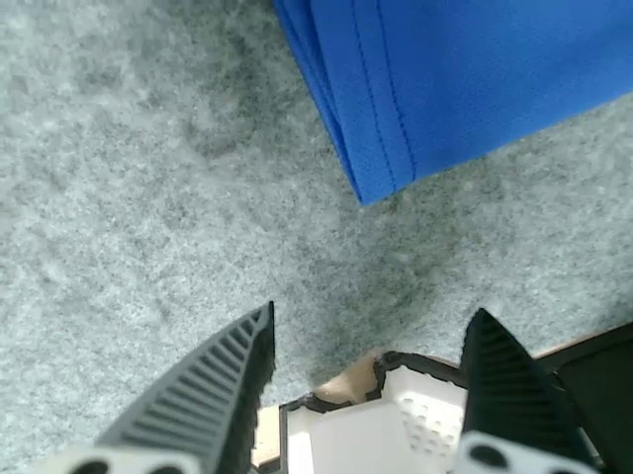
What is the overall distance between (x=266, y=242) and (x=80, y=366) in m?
0.087

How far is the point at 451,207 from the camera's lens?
0.529 feet

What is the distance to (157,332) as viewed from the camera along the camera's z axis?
6.61 inches

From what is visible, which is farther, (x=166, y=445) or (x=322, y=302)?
(x=322, y=302)

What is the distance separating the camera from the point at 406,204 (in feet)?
0.520

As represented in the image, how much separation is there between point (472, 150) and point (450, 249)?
0.150 feet

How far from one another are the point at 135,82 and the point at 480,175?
4.34 inches

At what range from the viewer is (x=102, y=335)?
0.533ft

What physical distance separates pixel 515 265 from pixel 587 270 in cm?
3.5

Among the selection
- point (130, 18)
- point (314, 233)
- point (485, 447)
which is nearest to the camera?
point (485, 447)

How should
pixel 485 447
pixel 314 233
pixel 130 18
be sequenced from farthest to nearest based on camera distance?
pixel 314 233 > pixel 130 18 > pixel 485 447

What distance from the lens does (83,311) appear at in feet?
0.516

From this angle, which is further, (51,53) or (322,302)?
(322,302)

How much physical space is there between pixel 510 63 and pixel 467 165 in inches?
1.38

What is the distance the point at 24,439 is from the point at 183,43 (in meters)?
0.181

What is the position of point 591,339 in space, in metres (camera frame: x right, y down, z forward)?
(0.143, 0.052, 0.227)

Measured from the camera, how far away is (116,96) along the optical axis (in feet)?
0.385

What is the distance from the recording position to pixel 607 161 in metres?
0.152

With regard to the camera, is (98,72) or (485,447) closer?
(485,447)

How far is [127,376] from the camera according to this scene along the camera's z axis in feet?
0.592

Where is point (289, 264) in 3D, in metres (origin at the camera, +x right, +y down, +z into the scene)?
(-0.007, 0.010, 0.162)

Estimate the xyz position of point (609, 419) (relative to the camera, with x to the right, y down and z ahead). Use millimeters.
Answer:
(142, 86, 210)

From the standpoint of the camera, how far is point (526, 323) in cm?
20.8
